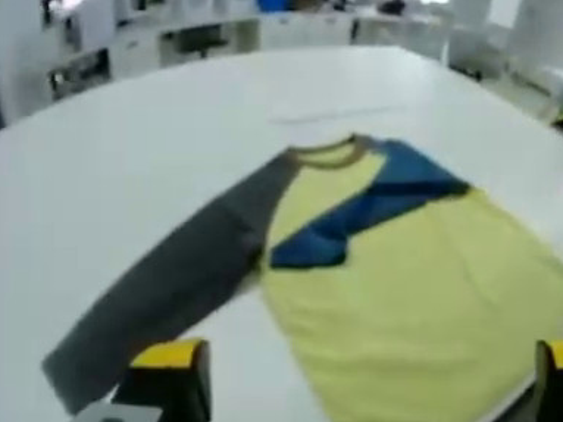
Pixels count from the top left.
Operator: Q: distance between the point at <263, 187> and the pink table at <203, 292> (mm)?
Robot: I don't see the pink table anywhere in the frame.
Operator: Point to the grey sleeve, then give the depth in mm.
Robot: <159, 288>, 320 millimetres
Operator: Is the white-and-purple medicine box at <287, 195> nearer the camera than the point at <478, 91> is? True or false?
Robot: No white-and-purple medicine box in view, so I can't say.
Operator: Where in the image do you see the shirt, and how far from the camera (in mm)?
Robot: <394, 274>, 316 millimetres
